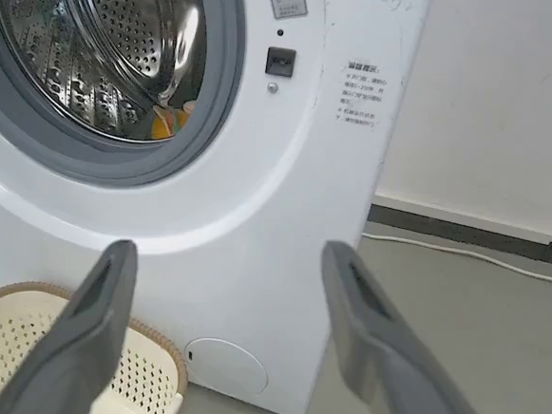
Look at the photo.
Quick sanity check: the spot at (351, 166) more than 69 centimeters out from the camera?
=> no
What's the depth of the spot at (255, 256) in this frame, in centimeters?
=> 47.5 centimeters
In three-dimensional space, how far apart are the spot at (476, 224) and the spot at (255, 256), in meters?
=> 0.665 meters
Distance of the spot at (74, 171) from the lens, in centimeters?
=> 50.2 centimeters
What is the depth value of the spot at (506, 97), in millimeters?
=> 863 millimeters
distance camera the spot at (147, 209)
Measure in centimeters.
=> 50.2 centimeters
